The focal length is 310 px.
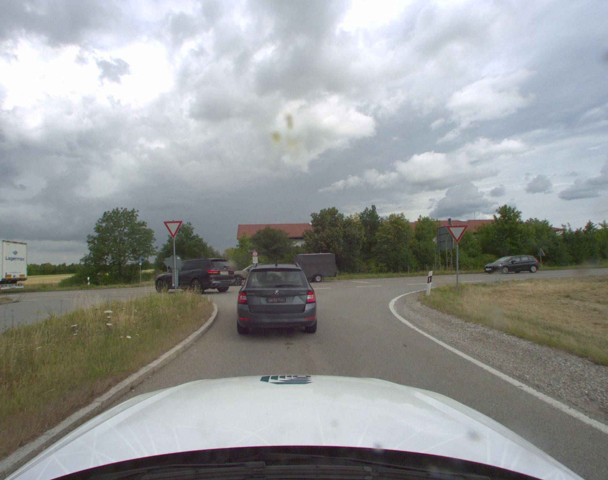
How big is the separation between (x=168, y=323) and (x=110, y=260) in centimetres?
3387

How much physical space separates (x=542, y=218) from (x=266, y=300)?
185 feet

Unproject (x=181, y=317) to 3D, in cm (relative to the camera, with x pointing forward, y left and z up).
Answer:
(721, 300, -186)

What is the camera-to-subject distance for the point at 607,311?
878 cm

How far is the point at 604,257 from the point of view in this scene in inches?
1702

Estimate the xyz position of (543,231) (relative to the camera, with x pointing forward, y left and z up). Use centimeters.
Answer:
(4488, -3233, 103)

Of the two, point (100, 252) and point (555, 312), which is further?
point (100, 252)

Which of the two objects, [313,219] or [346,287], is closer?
[346,287]

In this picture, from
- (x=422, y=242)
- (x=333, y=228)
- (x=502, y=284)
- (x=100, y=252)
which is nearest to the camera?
(x=502, y=284)

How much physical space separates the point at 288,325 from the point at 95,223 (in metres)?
35.4

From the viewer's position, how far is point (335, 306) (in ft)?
33.0

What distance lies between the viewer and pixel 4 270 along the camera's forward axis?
20401 mm

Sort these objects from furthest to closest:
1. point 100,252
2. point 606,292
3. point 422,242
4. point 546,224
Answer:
point 546,224 → point 422,242 → point 100,252 → point 606,292

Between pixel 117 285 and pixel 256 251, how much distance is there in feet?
50.1

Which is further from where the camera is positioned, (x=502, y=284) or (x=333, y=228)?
(x=333, y=228)

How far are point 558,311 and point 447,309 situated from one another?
2706 millimetres

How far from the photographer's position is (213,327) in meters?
6.85

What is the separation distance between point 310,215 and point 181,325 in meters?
32.8

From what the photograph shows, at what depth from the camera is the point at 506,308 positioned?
29.7ft

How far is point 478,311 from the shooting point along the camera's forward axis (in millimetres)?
8282

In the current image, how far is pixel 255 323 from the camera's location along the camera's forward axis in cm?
556

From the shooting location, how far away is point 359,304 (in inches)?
413

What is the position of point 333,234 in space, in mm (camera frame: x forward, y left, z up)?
(36585, -3223, 638)
